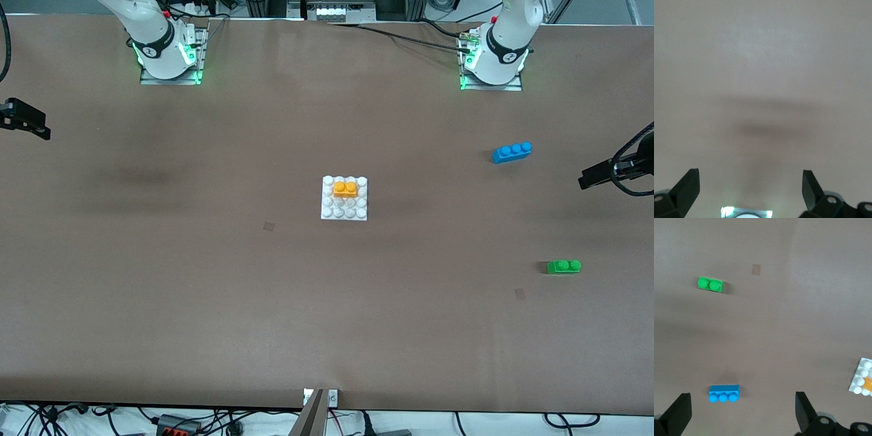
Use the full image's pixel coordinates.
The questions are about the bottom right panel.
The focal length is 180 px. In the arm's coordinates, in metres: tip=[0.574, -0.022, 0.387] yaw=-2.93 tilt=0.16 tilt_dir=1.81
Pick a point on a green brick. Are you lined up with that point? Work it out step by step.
Green brick: at (710, 284)
Going straight down, the gripper lands at: (751, 317)
Offset right in the image ≈ -0.107 m
Offset up in the image ≈ 0.103 m
Image right, in the arm's axes = (cos(yaw), sin(yaw)) = (cos(-2.93), sin(-2.93)) = (-0.978, -0.210)
Image up, in the arm's axes = (-sin(yaw), cos(yaw)) = (0.210, -0.978)
Move = offset right × image right + offset up × image up = -0.107 × (-0.978, -0.210) + 0.103 × (0.210, -0.978) = (0.126, -0.078) m
New position = tip + move = (0.574, -0.022) + (0.126, -0.078) = (0.700, -0.100) m
Length of the move = √(0.126² + (-0.078)²) = 0.148 m
Lined up (within 0.02 m)? 0.148 ≥ 0.02, so no
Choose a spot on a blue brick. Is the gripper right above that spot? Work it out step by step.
Blue brick: at (724, 393)
Going straight down, the gripper lands at: (751, 317)
Offset right in the image ≈ -0.095 m
Offset up in the image ≈ -0.243 m
Image right, in the arm's axes = (cos(yaw), sin(yaw)) = (cos(-2.93), sin(-2.93)) = (-0.978, -0.210)
Image up, in the arm's axes = (-sin(yaw), cos(yaw)) = (0.210, -0.978)
Move = offset right × image right + offset up × image up = -0.095 × (-0.978, -0.210) + (-0.243) × (0.210, -0.978) = (0.042, 0.258) m
New position = tip + move = (0.574, -0.022) + (0.042, 0.258) = (0.616, 0.236) m
Length of the move = √(0.042² + 0.258²) = 0.261 m
Lined up (within 0.02 m)? 0.261 ≥ 0.02, so no
